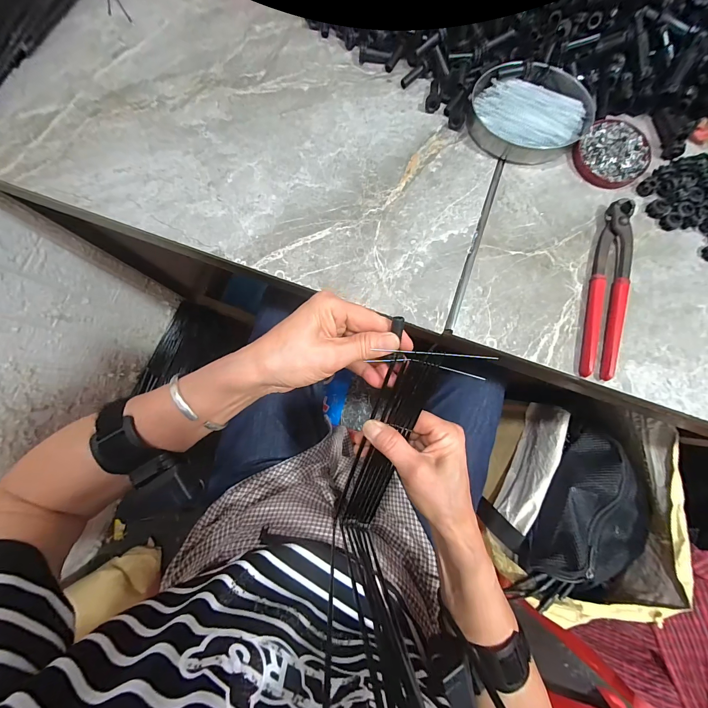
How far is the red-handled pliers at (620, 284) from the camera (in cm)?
33.5
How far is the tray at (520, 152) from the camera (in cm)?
36.3
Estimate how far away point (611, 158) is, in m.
0.357
